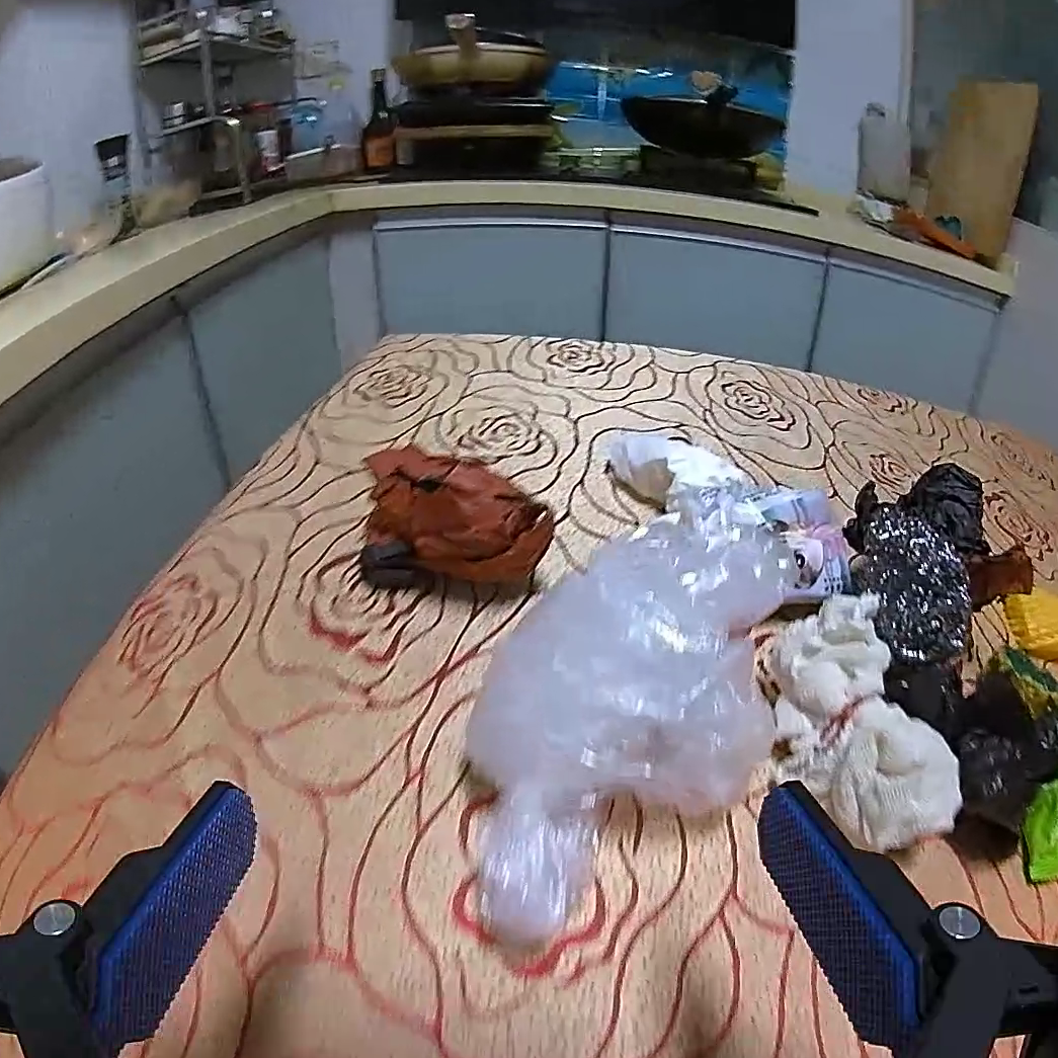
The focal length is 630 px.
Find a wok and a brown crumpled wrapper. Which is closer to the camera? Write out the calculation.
Wok: pixel (707, 128), depth ≈ 78.1 cm
Brown crumpled wrapper: pixel (464, 527), depth ≈ 23.0 cm
Comparison: 23.0 < 78.1
Closer: brown crumpled wrapper
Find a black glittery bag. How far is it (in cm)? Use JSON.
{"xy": [914, 583], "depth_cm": 18.6}
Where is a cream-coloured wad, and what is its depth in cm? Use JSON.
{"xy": [869, 725], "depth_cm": 16.7}
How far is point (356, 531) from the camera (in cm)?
29.7
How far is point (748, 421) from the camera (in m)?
0.386
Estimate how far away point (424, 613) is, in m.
0.255
